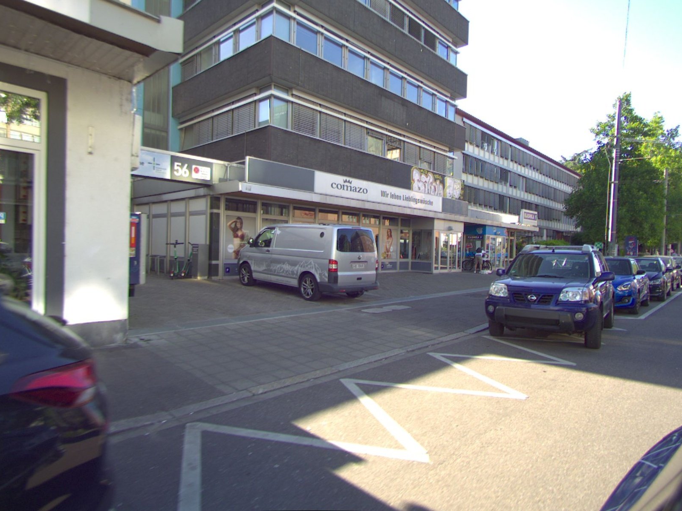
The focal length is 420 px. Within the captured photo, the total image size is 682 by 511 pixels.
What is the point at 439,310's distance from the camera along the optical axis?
33.1 feet

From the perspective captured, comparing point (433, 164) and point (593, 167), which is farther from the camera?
point (593, 167)

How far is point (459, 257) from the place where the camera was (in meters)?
25.2

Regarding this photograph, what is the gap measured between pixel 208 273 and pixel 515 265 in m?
9.47

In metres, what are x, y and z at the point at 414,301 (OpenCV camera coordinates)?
(1.97, 1.19, 11.61)

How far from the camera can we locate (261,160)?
1338 cm

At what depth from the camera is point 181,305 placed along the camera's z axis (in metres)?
8.94

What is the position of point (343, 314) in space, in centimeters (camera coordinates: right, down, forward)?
(4, 121, 915)

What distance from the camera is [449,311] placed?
1012 cm

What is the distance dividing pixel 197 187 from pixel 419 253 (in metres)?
12.8

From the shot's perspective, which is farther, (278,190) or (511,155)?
(511,155)

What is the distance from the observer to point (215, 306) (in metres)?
8.96

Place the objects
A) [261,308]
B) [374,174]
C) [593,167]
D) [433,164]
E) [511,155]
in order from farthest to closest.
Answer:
1. [511,155]
2. [593,167]
3. [433,164]
4. [374,174]
5. [261,308]

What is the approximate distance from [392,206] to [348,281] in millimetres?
8617

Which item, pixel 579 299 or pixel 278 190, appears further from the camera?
pixel 278 190

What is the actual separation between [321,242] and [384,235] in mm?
10636

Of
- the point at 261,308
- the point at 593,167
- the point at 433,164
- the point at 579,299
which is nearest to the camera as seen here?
the point at 579,299

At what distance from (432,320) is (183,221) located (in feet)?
32.9

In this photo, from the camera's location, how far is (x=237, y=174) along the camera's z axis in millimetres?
14306

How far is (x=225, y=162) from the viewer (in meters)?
13.9

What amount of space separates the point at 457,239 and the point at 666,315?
12.7 m

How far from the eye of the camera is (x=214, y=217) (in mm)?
13723

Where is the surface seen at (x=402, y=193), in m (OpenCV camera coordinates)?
(2.74, -2.68, 19.34)
